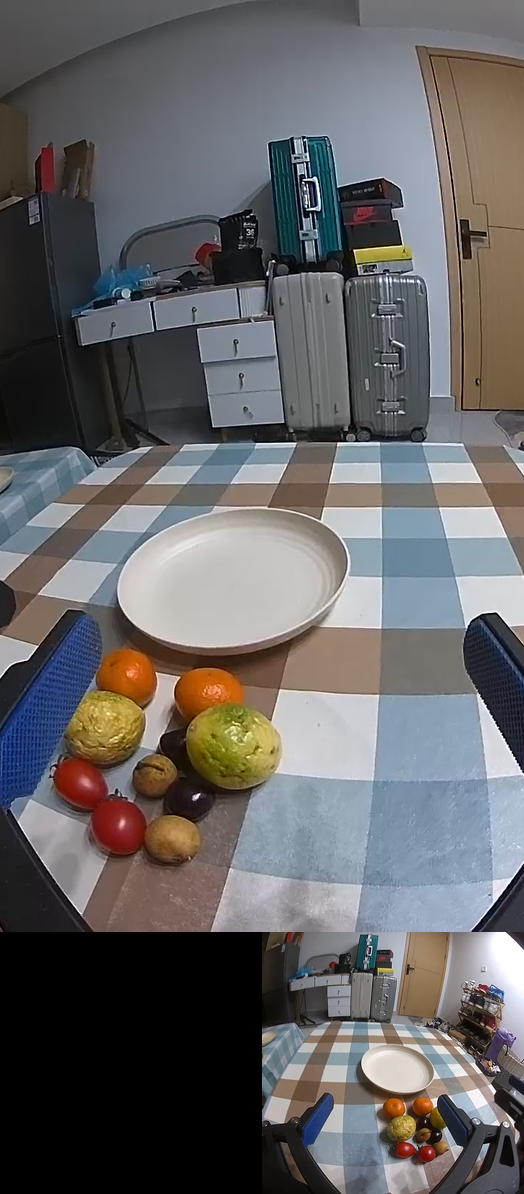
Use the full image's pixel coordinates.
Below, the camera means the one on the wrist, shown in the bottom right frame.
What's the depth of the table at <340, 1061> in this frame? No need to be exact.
40 centimeters.

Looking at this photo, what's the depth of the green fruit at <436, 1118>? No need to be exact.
24 centimeters.

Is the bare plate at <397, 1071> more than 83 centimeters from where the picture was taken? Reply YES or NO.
NO.

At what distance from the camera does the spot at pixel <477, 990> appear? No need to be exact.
133 centimeters.

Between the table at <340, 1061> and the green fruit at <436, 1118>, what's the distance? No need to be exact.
34 centimeters.

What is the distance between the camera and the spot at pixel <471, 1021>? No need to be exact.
165 centimeters.

